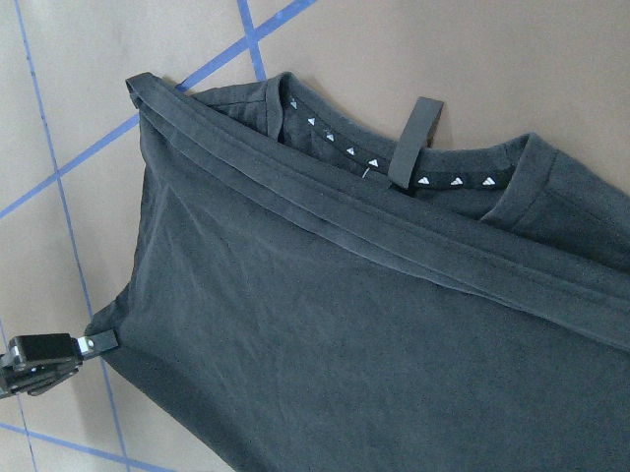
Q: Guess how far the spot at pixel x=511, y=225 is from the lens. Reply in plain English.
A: Somewhere near 25.4 cm.
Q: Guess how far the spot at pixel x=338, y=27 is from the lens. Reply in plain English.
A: Somewhere near 30.5 cm.
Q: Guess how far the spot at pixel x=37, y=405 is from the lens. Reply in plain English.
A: Somewhere near 77.3 cm.
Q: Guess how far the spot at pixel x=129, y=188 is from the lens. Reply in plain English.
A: Somewhere near 49.6 cm.
